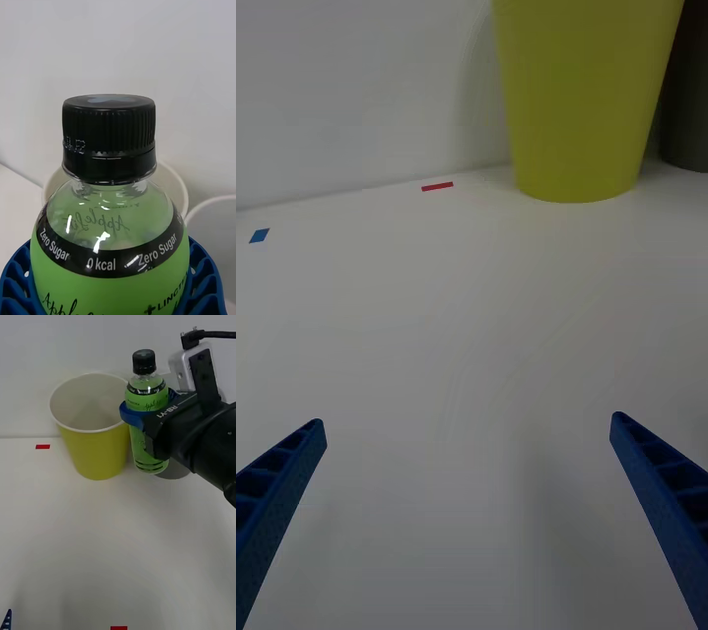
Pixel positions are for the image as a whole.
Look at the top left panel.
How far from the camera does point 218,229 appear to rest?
0.338 metres

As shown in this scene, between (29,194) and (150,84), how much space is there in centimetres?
46.6

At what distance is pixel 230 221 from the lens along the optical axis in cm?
33.6

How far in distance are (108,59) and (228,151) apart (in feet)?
0.708

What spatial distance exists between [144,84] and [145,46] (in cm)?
5.0

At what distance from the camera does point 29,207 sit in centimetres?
60.0

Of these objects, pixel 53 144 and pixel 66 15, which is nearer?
pixel 66 15

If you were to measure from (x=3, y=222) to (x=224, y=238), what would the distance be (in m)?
0.480

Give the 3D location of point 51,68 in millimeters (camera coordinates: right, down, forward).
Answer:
(-123, -162, 423)

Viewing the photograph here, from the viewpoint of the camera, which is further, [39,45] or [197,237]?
[39,45]

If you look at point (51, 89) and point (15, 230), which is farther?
point (15, 230)

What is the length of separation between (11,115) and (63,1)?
321 millimetres

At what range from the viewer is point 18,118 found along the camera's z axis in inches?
22.16

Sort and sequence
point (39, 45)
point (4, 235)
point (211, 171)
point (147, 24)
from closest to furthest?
1. point (147, 24)
2. point (211, 171)
3. point (39, 45)
4. point (4, 235)

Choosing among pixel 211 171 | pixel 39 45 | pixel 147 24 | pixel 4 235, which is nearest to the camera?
pixel 147 24

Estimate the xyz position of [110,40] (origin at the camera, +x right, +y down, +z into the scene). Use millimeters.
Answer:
(-11, -169, 338)

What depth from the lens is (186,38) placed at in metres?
0.284

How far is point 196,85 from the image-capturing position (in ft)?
1.000

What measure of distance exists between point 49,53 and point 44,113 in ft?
0.436

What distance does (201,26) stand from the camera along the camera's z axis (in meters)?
0.270

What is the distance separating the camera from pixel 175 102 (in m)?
0.326

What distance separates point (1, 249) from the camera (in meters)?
0.495

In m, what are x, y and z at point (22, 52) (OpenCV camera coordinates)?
(-0.184, -0.203, 0.443)
